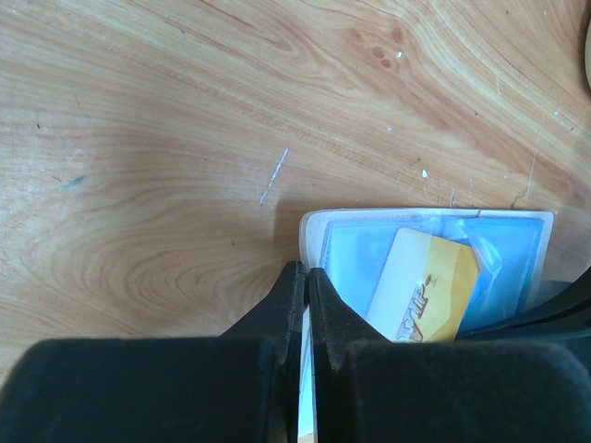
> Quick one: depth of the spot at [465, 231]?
18.8 cm
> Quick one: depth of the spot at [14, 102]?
11.1 cm
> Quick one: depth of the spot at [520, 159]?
19.7 cm
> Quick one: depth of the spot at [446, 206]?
18.5 cm
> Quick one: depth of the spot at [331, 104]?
14.9 cm
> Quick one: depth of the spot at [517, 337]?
18.2 cm
